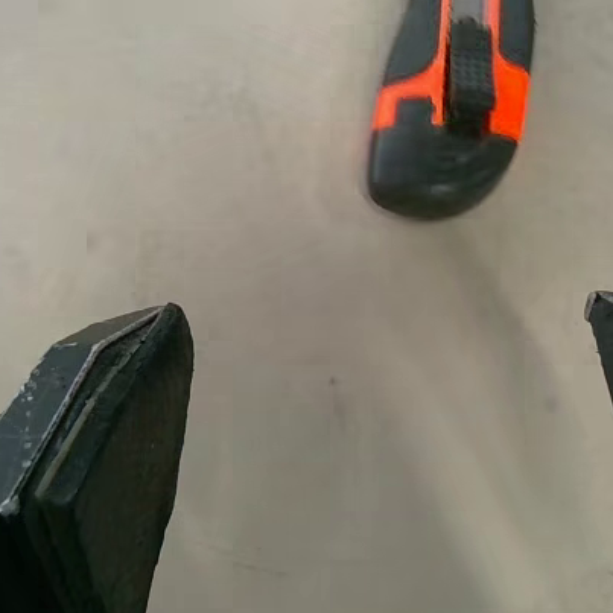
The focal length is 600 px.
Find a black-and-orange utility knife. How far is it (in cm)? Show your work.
Location: (449, 116)
Opposite edges: (387, 62), (528, 79)
Span in the image = sqrt((528 - 387)^2 + (79 - 62)^2) = 142 px
Real span: about 3.5 cm
Distance = focal length * real span / span in the image = 600 * 3.5 / 142 = 14.8 cm
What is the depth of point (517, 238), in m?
0.138
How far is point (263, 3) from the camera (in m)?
0.157
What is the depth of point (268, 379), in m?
0.123
